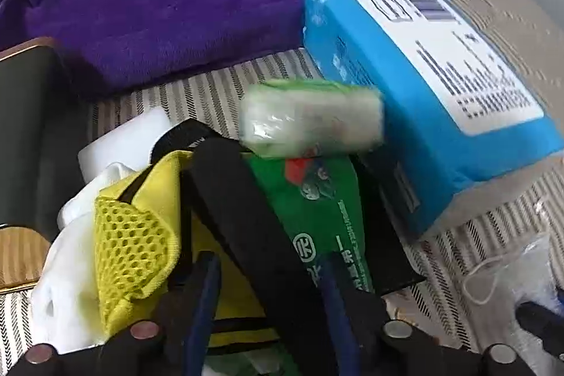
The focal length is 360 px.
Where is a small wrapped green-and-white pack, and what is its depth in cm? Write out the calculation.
Position in the image: (309, 117)
Edge pixels: (239, 119), (384, 119)
Size in the image = 384 - 239 = 145 px
True size ≈ 5.5 cm
Depth = focal length × true size / size in the image = 360 × 5.5 / 145 = 13.7 cm
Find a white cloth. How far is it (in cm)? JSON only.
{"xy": [67, 291], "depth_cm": 9.8}
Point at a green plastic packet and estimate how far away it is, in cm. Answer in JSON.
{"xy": [328, 232], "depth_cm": 12.9}
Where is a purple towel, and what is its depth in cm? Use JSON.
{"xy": [170, 2], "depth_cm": 26.7}
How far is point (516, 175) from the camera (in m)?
0.129
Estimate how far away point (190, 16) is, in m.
0.251
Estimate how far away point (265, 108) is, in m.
0.127
